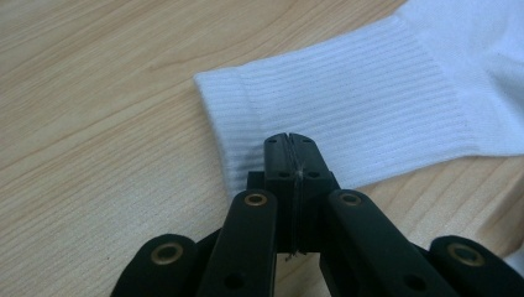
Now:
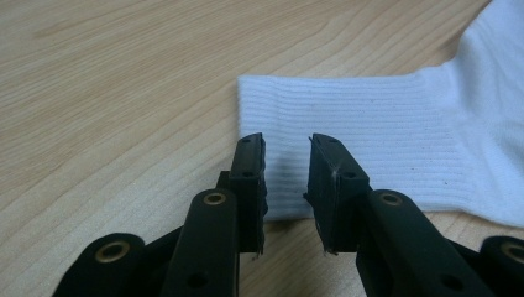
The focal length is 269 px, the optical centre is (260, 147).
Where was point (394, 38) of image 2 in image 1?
[419, 207]
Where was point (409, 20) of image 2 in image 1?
[441, 168]
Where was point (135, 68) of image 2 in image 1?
[38, 275]
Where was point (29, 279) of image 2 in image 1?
out of view
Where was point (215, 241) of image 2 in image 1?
on the gripper
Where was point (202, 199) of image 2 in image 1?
on the gripper
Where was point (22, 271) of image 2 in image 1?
out of view
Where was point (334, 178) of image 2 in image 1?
on the gripper
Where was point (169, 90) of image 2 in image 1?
out of view
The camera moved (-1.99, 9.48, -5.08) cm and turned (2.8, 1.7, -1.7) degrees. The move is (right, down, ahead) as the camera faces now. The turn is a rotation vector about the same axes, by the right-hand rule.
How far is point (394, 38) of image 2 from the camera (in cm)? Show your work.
In image 1: (419, 207)
Lens distortion: small
Corrected for the turn = (419, 207) rotated by (-2.8, -1.7, 1.7) degrees = (408, 224)
Parallax in y = 224 - 38 = 186 px
Pixels from centre = 224 - 147 = 77 px
Depth = (focal length * move down - pixels from centre * move ahead) / parallax = (269 * 9.48 - 77 * (-5.08)) / 186 = (2550.12 - (-391.16)) / 186 = 2941.28 / 186 = 15.8 cm
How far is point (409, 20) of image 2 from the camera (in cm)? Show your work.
In image 1: (441, 168)
Lens distortion: small
Corrected for the turn = (441, 168) rotated by (-2.8, -1.7, 1.7) degrees = (430, 186)
Parallax in y = 186 - 20 = 166 px
Pixels from centre = 186 - 147 = 39 px
Depth = (focal length * move down - pixels from centre * move ahead) / parallax = (269 * 9.48 - 39 * (-5.08)) / 166 = (2550.12 - (-198.12)) / 166 = 2748.24 / 166 = 16.6 cm
